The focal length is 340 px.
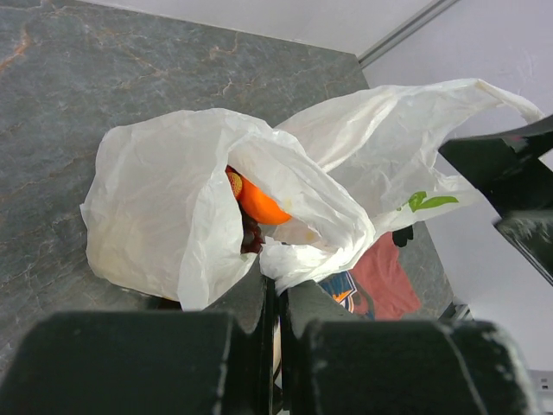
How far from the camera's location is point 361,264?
617 millimetres

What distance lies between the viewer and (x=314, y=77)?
74.7cm

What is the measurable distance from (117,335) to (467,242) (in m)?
0.96

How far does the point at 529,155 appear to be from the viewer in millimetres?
267

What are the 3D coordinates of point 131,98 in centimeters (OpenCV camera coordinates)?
(-19.7, -14.6, 44.4)

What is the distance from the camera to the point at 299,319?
0.07 metres

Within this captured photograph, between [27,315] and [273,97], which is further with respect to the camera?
[273,97]

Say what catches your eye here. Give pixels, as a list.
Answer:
- orange (260, 203)

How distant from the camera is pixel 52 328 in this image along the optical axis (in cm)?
3.3

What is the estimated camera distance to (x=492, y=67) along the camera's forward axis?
75.3 centimetres

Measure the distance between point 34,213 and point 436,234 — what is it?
87.5 cm

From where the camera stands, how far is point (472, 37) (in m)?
0.77

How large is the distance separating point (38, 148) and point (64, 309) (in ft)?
0.56

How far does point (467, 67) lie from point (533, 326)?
0.64 meters

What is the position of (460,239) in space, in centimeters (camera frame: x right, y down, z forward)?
(46.0, 8.0, 86.6)

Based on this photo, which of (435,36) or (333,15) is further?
(435,36)

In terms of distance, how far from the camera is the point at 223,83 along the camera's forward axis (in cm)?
56.0

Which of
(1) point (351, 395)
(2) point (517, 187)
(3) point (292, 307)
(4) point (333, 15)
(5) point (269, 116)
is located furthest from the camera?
(4) point (333, 15)
